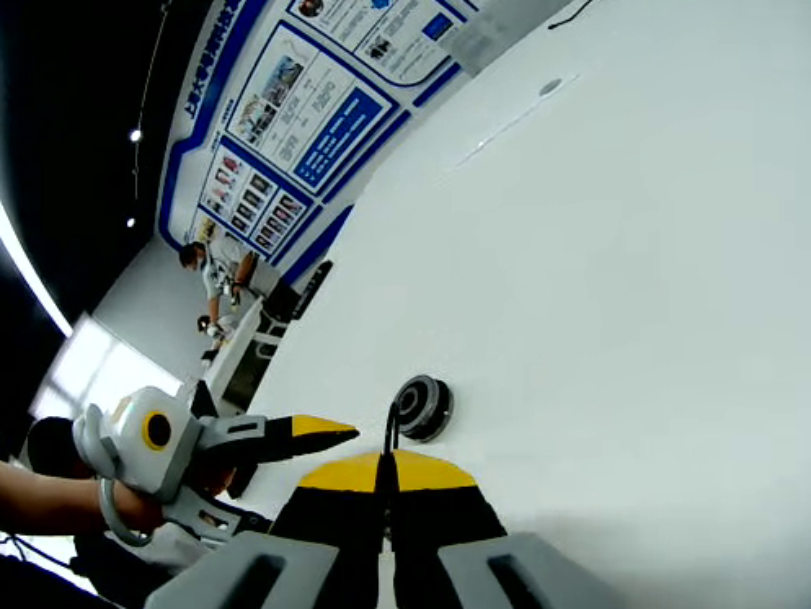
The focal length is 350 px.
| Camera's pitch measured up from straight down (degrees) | 66 |
